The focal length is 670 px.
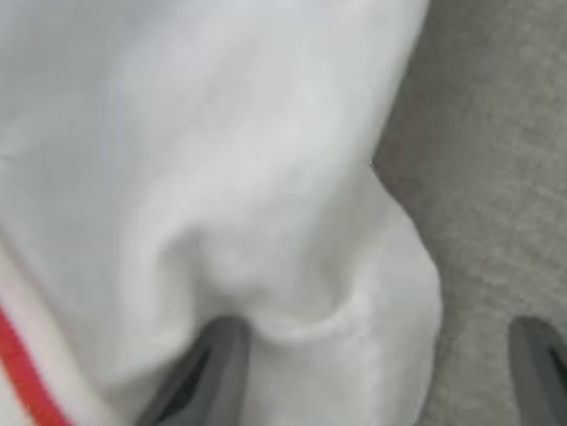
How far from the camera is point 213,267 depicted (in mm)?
99

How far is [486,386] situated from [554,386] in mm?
26

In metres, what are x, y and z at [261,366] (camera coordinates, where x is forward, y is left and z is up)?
(0.105, 0.004, -0.025)

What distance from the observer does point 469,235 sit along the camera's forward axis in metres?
0.116

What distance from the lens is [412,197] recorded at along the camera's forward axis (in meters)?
0.120

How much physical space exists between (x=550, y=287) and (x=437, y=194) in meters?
0.026

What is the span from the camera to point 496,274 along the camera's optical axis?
0.113 m

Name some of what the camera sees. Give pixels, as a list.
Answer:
- garment (115, 89)

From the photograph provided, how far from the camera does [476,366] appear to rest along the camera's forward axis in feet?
0.363

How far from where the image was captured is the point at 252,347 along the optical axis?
104mm

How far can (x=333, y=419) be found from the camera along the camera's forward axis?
0.102 m

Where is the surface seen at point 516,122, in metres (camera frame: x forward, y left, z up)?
(0.117, -0.042, 0.017)

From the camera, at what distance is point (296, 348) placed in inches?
4.00
